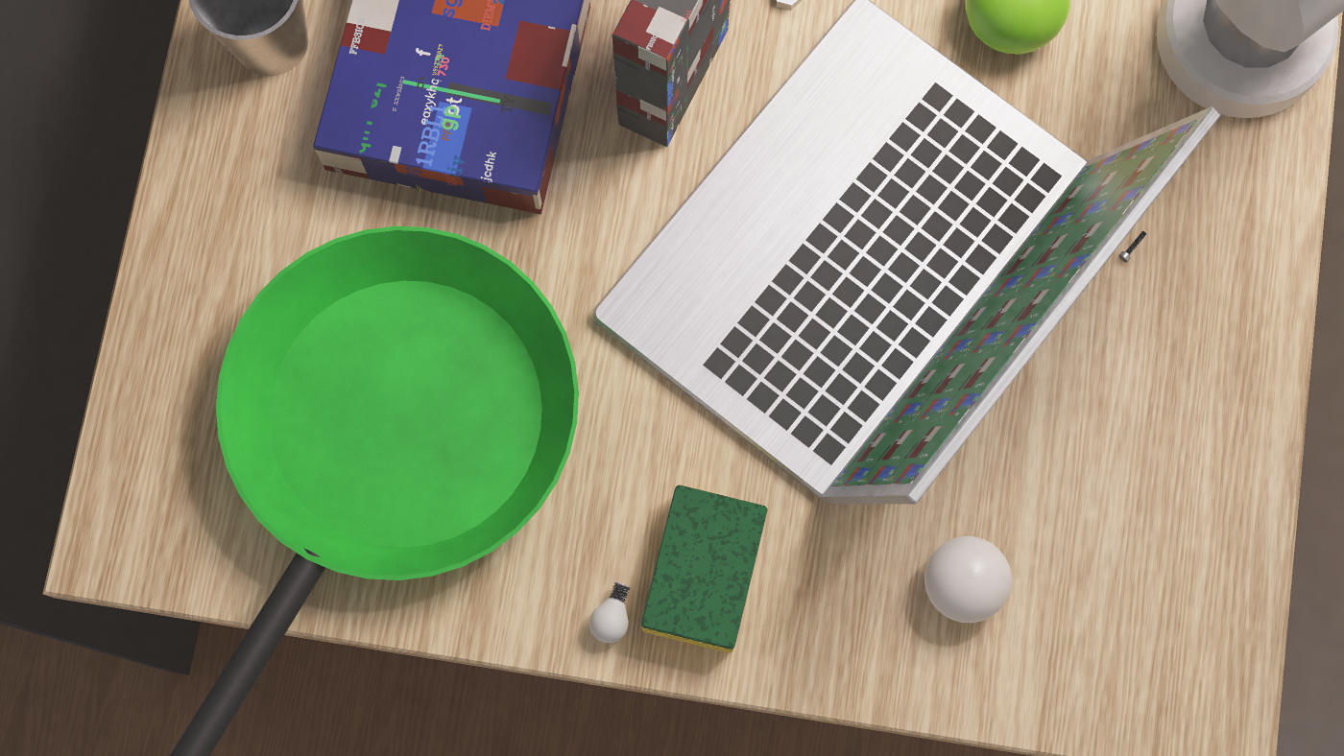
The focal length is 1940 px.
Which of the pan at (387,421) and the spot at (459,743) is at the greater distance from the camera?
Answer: the spot at (459,743)
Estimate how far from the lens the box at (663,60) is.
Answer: 1.2 m
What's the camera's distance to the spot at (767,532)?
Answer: 1.3 m
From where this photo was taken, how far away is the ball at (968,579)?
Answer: 1.2 m
